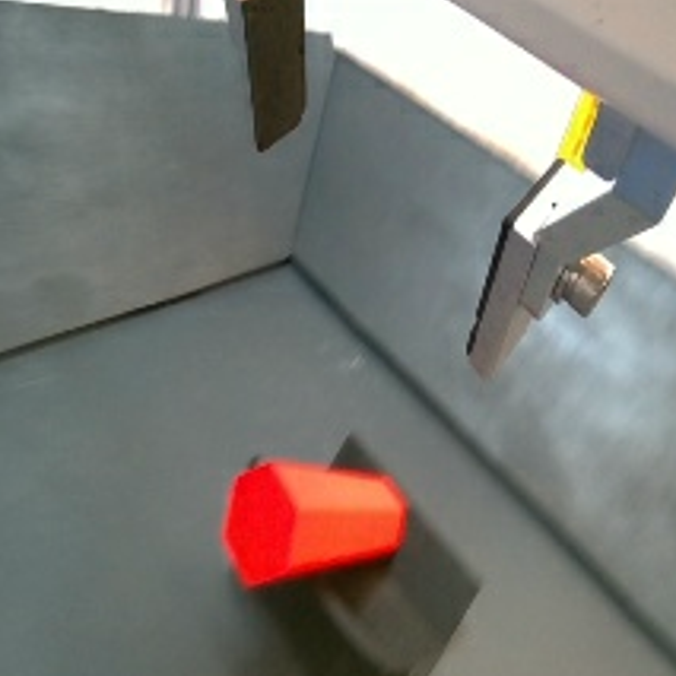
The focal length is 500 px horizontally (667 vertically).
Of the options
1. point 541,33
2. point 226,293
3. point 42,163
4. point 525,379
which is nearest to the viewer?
point 541,33

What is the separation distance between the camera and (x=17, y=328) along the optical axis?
1.250ft

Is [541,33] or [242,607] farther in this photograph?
[242,607]

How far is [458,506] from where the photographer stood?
0.407 m

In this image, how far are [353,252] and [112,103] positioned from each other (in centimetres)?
25.7

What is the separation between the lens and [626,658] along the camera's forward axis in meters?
0.356

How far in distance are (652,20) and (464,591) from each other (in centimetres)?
30.2

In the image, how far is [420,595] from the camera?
32.9 centimetres

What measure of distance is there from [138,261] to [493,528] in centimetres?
35.1

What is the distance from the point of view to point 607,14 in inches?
2.62

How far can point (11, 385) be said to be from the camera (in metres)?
0.366

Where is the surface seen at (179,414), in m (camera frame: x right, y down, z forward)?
(-0.124, 0.045, 0.391)

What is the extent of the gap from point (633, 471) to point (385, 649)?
23.9 centimetres

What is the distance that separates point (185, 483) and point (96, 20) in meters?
0.320

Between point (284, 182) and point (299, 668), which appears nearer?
point (299, 668)

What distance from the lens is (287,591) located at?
0.320 meters

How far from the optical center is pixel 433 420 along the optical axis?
1.526ft

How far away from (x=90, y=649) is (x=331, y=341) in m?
0.291

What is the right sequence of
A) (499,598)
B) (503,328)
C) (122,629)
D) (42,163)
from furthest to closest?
(42,163) → (499,598) → (122,629) → (503,328)

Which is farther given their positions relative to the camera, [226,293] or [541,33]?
[226,293]

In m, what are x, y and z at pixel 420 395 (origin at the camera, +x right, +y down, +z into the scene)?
(0.080, 0.041, 0.483)

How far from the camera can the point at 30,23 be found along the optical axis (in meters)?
0.398

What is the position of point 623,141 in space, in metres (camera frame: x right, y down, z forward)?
(0.053, -0.027, 0.091)
